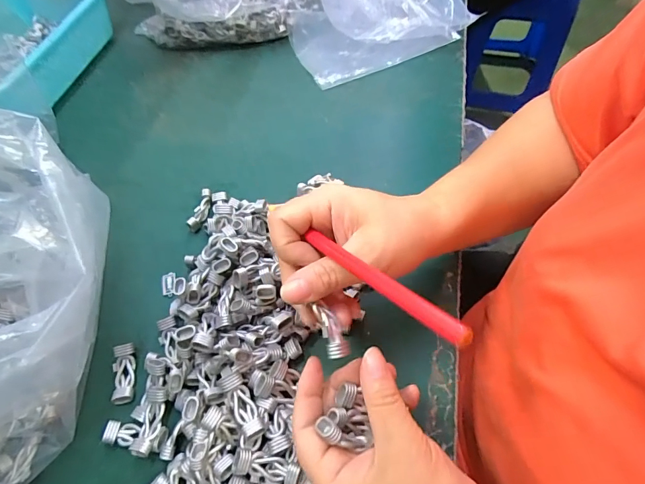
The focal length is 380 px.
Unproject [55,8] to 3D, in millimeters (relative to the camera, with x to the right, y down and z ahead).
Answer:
(-393, -344, 562)

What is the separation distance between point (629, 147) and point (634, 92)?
4.6 centimetres

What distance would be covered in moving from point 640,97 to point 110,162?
1.521 ft

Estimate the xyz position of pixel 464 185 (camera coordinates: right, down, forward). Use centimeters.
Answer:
(9.9, -3.9, 26.6)

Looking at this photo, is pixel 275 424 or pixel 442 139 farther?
pixel 442 139

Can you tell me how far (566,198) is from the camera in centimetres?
23.9

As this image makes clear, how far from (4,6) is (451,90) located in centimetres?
62.3

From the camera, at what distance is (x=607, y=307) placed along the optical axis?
182 mm

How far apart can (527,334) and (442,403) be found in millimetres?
83

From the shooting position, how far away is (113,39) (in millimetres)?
565

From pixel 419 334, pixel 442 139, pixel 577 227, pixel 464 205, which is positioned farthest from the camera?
pixel 442 139

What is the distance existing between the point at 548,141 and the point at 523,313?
0.450ft

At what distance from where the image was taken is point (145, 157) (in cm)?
43.7

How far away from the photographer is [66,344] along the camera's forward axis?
0.233m

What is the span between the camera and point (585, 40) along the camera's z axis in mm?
1910

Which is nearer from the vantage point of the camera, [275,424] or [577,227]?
[577,227]

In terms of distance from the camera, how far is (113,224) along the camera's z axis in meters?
0.379

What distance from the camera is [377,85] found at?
18.60 inches

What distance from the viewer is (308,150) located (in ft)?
1.403

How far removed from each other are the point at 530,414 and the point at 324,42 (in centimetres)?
48.7

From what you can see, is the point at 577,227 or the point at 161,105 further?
the point at 161,105

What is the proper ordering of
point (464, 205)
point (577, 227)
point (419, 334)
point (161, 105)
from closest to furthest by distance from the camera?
point (577, 227)
point (464, 205)
point (419, 334)
point (161, 105)

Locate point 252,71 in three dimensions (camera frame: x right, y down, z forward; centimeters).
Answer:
(-9.4, -22.7, 50.8)
